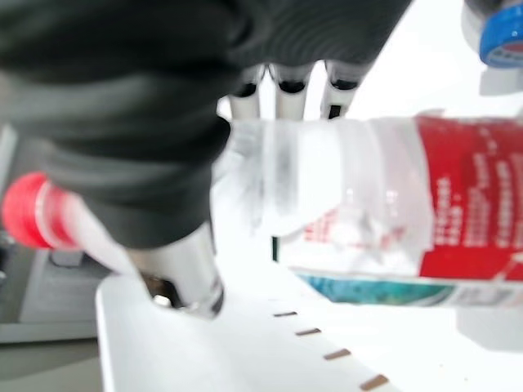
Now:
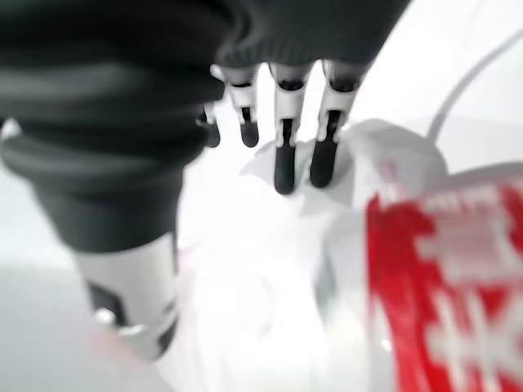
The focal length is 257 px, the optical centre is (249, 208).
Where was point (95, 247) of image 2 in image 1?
moved
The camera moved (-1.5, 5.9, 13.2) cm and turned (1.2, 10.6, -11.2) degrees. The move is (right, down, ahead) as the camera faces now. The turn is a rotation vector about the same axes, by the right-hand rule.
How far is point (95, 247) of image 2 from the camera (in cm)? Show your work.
In image 1: it moved, so can't triangulate
Depth ≈ 8.0 cm
